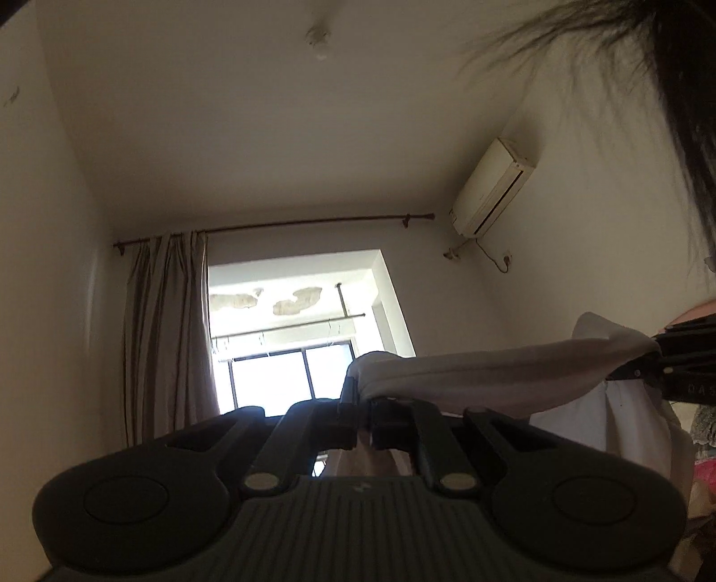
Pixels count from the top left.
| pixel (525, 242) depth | 1.93 metres |
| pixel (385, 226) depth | 2.41 metres |
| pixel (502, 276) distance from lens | 2.20 metres |
